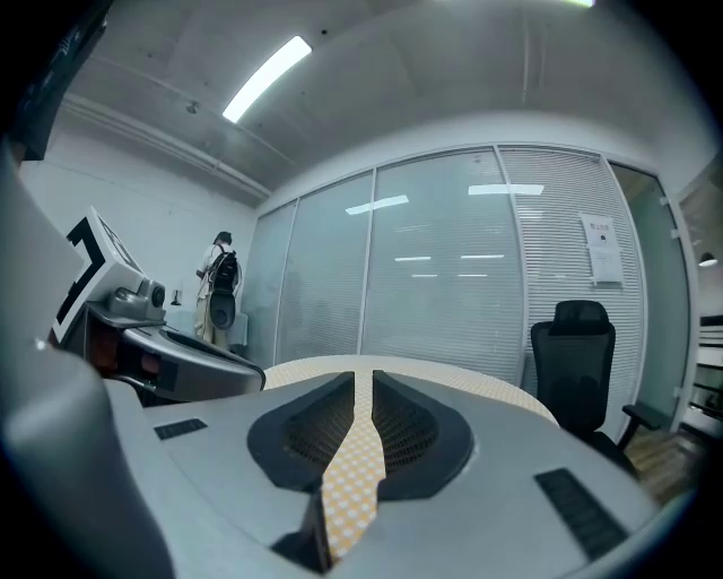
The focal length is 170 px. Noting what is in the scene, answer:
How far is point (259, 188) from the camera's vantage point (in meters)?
2.23

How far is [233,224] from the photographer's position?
7.260ft

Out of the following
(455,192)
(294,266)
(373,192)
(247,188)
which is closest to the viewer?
(455,192)

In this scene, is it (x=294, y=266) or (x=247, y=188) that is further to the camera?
(x=247, y=188)

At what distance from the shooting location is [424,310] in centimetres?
106.3

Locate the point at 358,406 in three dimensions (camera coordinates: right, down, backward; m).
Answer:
(-0.011, 0.322, -0.410)

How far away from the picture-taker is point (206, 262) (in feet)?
4.74

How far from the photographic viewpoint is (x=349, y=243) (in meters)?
1.44

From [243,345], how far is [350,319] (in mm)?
1776

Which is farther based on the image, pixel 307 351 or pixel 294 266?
pixel 294 266

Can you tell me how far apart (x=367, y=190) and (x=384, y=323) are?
1177mm

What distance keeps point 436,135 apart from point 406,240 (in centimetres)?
112.2

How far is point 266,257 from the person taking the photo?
2084 mm

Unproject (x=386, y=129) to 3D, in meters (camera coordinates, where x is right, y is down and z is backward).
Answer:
(0.266, -1.730, -1.460)

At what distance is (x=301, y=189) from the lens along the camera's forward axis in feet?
6.48

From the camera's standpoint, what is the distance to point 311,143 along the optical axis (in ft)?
6.26

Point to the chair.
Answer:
(576, 350)

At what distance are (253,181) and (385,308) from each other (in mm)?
2760
